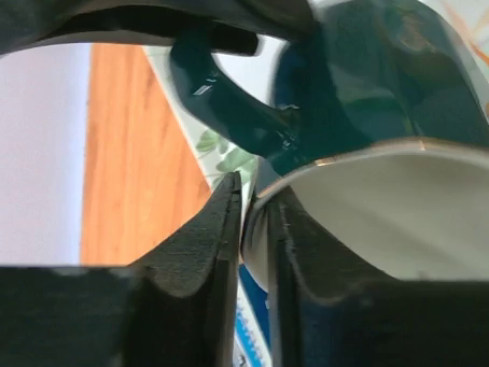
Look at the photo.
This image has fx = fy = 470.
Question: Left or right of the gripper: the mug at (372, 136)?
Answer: I'd say right.

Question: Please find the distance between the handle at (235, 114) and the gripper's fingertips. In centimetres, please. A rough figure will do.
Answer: Distance is 4 centimetres.

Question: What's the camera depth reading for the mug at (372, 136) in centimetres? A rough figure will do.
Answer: Roughly 11 centimetres from the viewpoint.

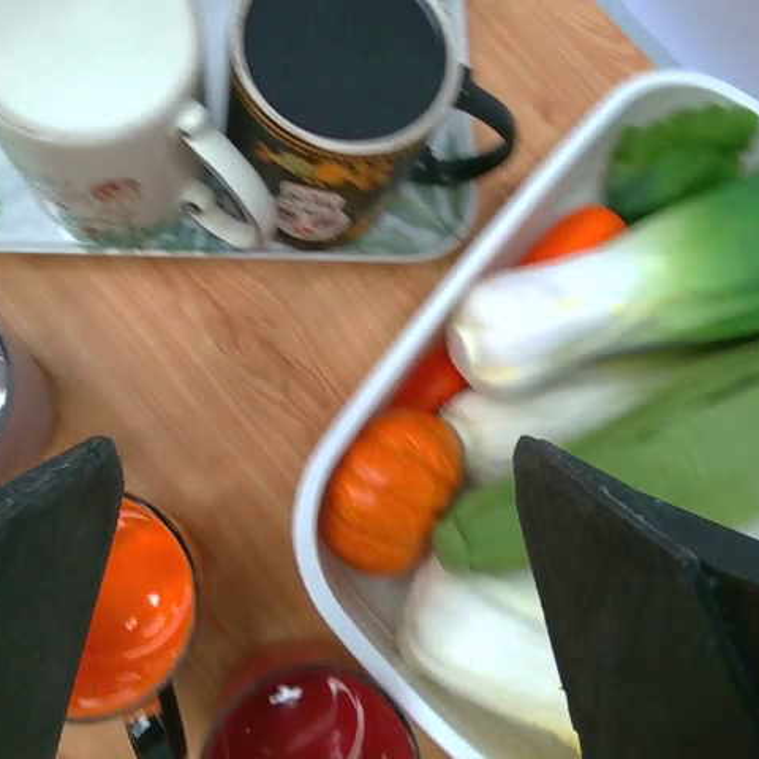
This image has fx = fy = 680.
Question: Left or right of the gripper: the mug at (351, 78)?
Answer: I'd say right.

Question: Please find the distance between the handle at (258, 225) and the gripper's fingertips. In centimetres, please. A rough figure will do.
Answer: Distance is 19 centimetres.

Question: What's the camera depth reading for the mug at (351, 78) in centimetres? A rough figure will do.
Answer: Roughly 29 centimetres from the viewpoint.

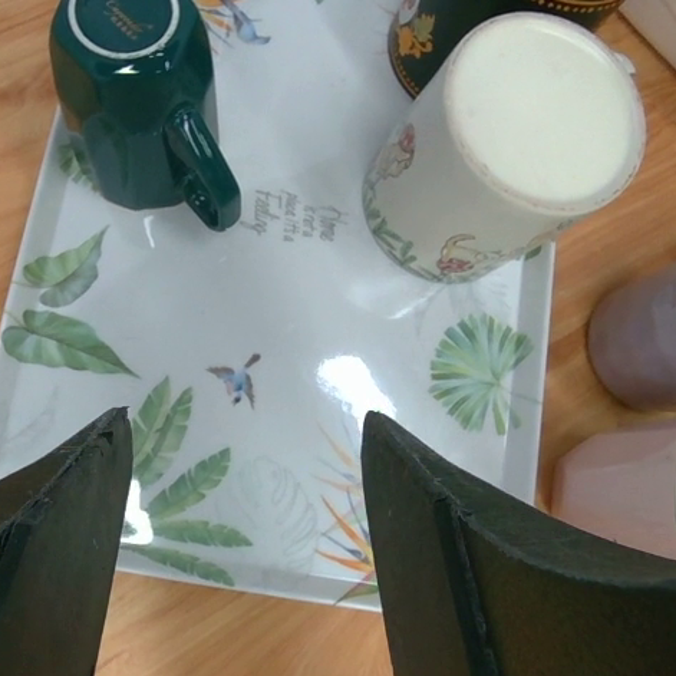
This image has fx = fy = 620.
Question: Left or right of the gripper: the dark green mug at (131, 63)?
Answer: I'd say left.

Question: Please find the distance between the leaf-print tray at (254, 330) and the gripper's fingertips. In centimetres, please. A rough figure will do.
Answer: Distance is 21 centimetres.

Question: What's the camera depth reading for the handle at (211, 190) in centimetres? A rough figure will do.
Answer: Roughly 31 centimetres from the viewpoint.

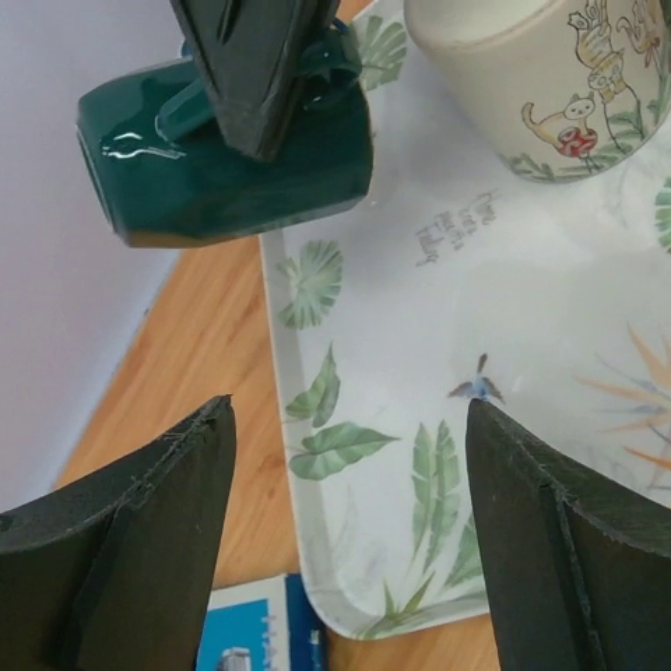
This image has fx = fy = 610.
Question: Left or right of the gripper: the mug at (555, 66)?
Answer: I'd say right.

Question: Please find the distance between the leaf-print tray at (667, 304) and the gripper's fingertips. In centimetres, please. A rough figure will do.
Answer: Distance is 20 centimetres.

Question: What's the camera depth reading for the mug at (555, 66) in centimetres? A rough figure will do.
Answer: Roughly 26 centimetres from the viewpoint.

